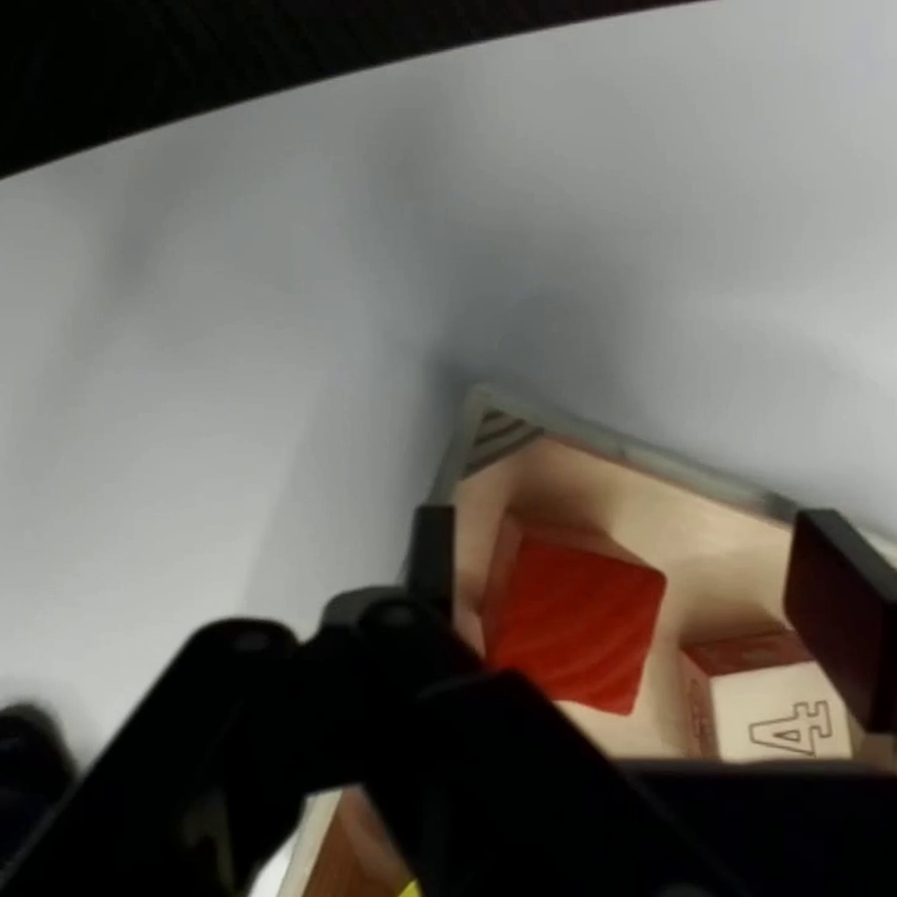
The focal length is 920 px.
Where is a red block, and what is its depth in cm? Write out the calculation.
Pixel: (569, 621)
Edges: (497, 596), (652, 637)
Apparent size = √((652 − 497)² + (637 − 596)²) = 160 px
True size ≈ 3.4 cm
Depth = focal length × true size ÷ apparent size = 920 × 3.4 ÷ 160 = 19.6 cm
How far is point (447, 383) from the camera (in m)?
0.239
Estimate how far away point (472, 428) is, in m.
0.237
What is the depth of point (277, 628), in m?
0.118
